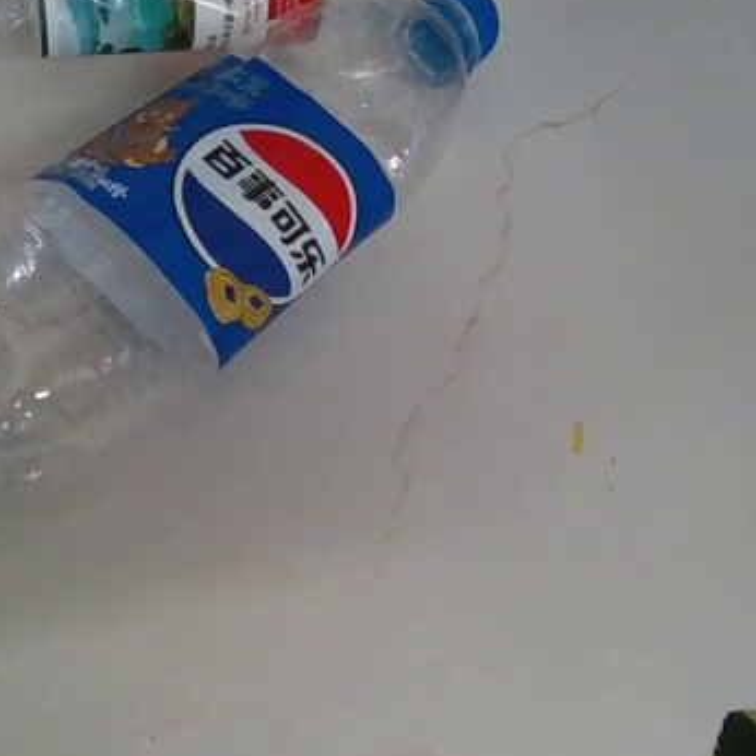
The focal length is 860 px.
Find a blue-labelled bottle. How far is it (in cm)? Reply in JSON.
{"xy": [130, 269], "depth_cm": 21.5}
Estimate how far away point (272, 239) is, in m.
0.23
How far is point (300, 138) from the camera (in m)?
0.24
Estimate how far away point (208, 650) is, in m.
0.23
